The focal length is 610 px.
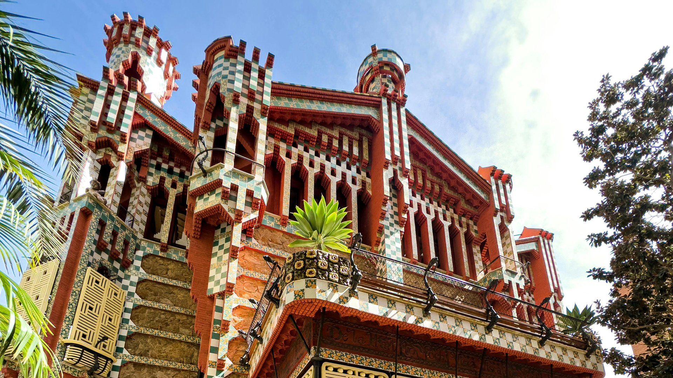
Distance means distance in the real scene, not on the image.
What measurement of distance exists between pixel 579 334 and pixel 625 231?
10.6 ft

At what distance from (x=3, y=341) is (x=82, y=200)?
8806mm

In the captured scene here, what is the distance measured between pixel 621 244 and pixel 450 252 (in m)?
5.45

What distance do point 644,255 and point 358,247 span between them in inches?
264

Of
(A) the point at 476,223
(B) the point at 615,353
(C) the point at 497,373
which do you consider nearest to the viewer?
(C) the point at 497,373

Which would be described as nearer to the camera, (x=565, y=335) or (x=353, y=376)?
(x=353, y=376)

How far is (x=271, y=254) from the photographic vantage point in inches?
581

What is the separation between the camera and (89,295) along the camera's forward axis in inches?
569

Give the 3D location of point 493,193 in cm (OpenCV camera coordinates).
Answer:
(527, 14, 2039)

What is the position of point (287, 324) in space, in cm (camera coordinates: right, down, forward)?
(-81, 227, 1009)

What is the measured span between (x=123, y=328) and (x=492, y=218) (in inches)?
462

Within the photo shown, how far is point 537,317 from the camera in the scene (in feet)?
38.7

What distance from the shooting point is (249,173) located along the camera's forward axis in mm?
15055

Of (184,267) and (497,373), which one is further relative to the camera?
(184,267)

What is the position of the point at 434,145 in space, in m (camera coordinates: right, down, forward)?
(3.28, -1.46, 20.38)

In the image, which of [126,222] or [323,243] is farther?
[126,222]

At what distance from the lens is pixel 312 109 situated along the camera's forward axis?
17844 millimetres

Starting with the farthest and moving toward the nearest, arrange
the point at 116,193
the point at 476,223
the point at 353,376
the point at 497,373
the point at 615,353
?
the point at 476,223
the point at 116,193
the point at 615,353
the point at 497,373
the point at 353,376

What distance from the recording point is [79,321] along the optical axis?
13953mm

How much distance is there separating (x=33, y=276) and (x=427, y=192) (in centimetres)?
1162

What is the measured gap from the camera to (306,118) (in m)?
17.8

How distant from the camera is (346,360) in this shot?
31.2ft

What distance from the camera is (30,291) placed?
14289 mm
